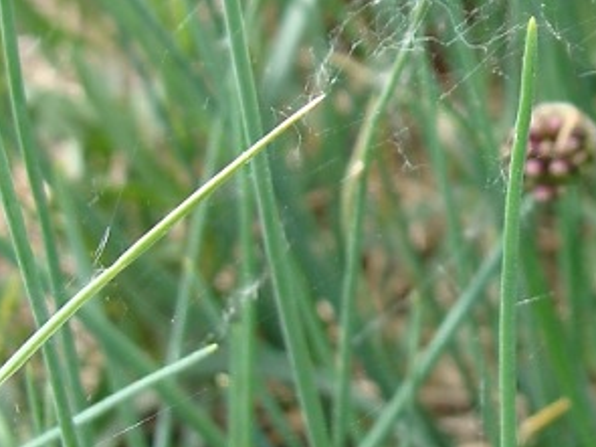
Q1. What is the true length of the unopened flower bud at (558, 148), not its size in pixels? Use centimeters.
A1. End to end, the unopened flower bud at (558, 148) spans about 1.4 centimeters.

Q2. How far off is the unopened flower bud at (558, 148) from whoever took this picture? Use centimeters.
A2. The camera depth at the unopened flower bud at (558, 148) is 33.1 centimeters.

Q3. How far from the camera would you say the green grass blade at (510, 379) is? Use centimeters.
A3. The distance between the lens and the green grass blade at (510, 379) is 26.6 centimeters.

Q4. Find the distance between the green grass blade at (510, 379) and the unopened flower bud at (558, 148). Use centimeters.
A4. Measured in 3D, the distance from the green grass blade at (510, 379) to the unopened flower bud at (558, 148) is 7.0 centimeters.

